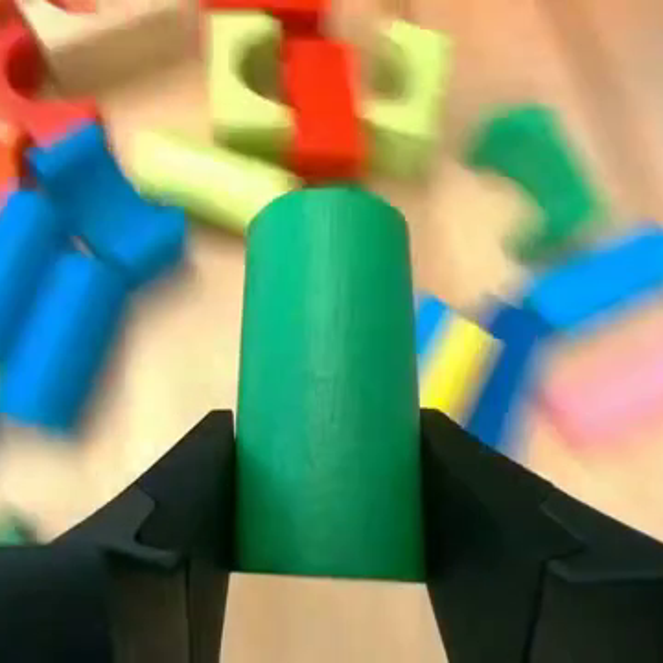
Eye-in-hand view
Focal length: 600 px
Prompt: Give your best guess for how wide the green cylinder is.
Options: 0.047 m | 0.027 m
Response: 0.027 m

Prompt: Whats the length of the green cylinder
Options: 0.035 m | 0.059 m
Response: 0.059 m

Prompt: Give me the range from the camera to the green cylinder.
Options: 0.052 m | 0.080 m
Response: 0.080 m

